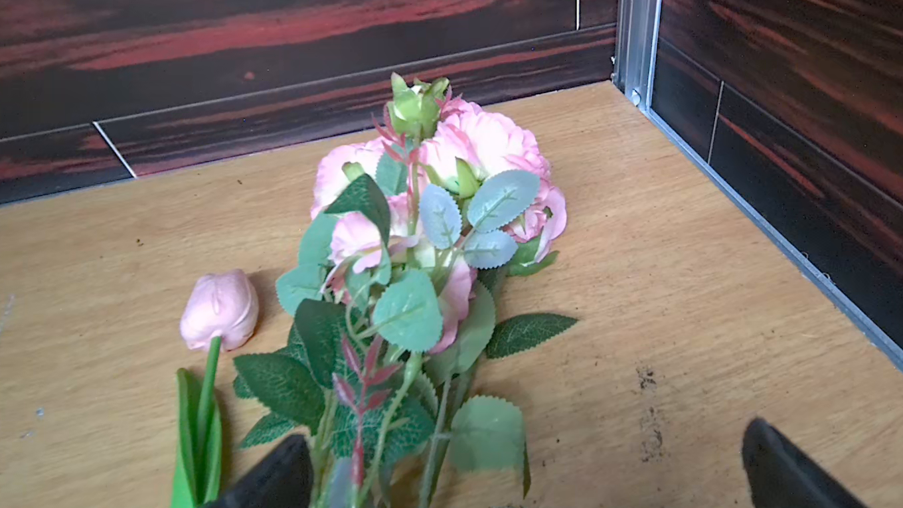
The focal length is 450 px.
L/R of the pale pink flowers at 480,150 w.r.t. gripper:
left
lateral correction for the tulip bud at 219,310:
left
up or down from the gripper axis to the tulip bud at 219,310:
down
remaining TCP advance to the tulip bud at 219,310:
13 centimetres
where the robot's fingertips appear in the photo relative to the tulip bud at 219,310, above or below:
below
